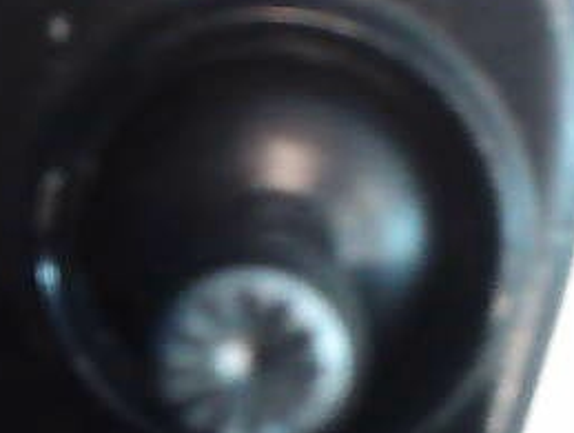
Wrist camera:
> The surface at (x=475, y=87) is how far from the surface at (x=264, y=14)?
A) 11.3 centimetres B) 1.4 centimetres C) 2.8 centimetres D) 5.6 centimetres
B
> Compute the depth of the surface at (x=45, y=18) in camera coordinates.
A) 6.3 centimetres B) 12.0 centimetres
A
> Roughly how far is the surface at (x=72, y=176) from the surface at (x=535, y=94) in the actual scene?
3.0 centimetres
> Report the depth value at the surface at (x=411, y=263).
A) 27.8 centimetres B) 10.5 centimetres C) 6.5 centimetres D) 17.1 centimetres
C
> please estimate depth for the surface at (x=165, y=72)
A) 15.9 centimetres B) 6.3 centimetres C) 10.0 centimetres
B
> Tell me the distance between the camera and the surface at (x=264, y=14).
A) 11.3 centimetres B) 6.1 centimetres
B
